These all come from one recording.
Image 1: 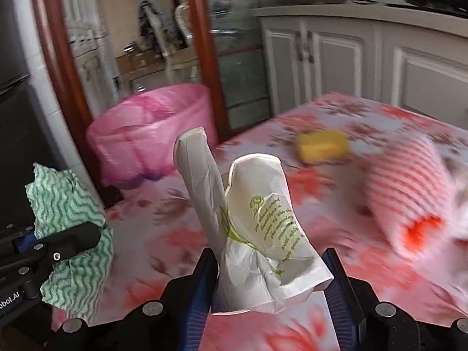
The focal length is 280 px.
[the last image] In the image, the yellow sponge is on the right.
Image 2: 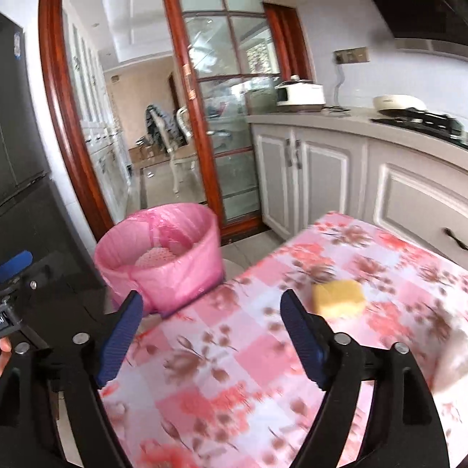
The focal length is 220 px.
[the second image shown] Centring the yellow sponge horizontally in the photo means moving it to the left.
